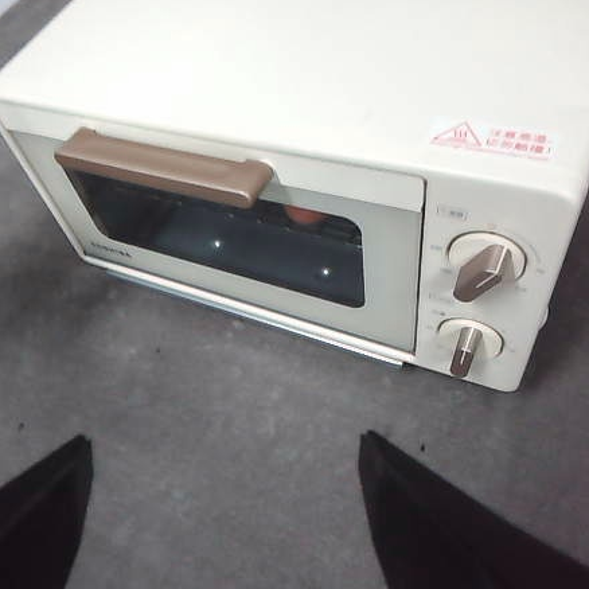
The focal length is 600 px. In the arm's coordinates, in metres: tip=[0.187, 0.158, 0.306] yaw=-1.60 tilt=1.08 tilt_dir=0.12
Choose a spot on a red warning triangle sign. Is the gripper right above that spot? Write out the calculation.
Red warning triangle sign: at (460, 135)
Spot straight below the gripper: below the picture
Offset right in the picture ≈ 0.090 m
Offset up in the picture ≈ 0.187 m
Picture right, in the arm's axes = (cos(yaw), sin(yaw)) = (cos(-1.60), sin(-1.60)) = (-0.029, -1.000)
Picture up, in the arm's axes = (-sin(yaw), cos(yaw)) = (1.000, -0.029)
Move = offset right × picture right + offset up × picture up = 0.090 × (-0.029, -1.000) + 0.187 × (1.000, -0.029) = (0.184, -0.095) m
New position = tip + move = (0.187, 0.158) + (0.184, -0.095) = (0.371, 0.063) m
Length of the move = √(0.184² + (-0.095)²) = 0.207 m
Lined up (within 0.02 m)? 0.207 ≥ 0.02, so no
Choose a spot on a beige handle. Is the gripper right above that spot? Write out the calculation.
Beige handle: at (184, 174)
Spot straight below the gripper: below the picture
Offset right in the picture ≈ -0.047 m
Offset up in the picture ≈ 0.211 m
Picture right, in the arm's axes = (cos(yaw), sin(yaw)) = (cos(-1.60), sin(-1.60)) = (-0.029, -1.000)
Picture up, in the arm's axes = (-sin(yaw), cos(yaw)) = (1.000, -0.029)
Move = offset right × picture right + offset up × picture up = -0.047 × (-0.029, -1.000) + 0.211 × (1.000, -0.029) = (0.212, 0.041) m
New position = tip + move = (0.187, 0.158) + (0.212, 0.041) = (0.399, 0.199) m
Length of the move = √(0.212² + 0.041²) = 0.216 m
Lined up (within 0.02 m)? 0.216 ≥ 0.02, so no
